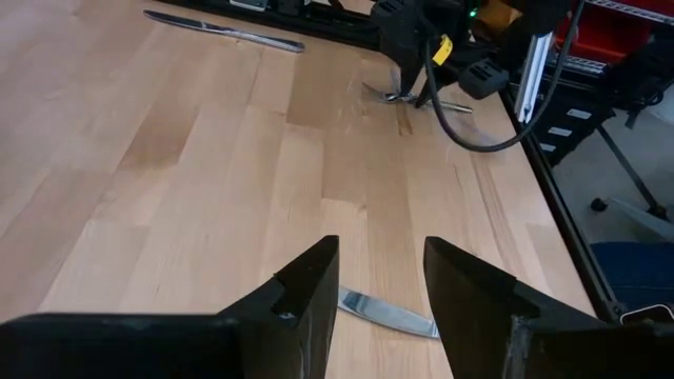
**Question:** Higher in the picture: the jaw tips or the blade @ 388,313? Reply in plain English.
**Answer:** The jaw tips are higher in the picture.

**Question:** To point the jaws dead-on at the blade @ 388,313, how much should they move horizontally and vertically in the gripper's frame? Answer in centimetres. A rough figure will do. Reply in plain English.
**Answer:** To line the gripper up with the blade @ 388,313 in its own frame, it should move 3 cm to the right and 13 cm down.

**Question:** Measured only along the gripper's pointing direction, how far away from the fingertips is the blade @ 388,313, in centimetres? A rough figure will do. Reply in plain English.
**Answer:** For the fingertips to be even with the blade @ 388,313, the arm must advance 13 cm.

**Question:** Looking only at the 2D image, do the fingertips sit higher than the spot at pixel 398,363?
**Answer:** Yes.

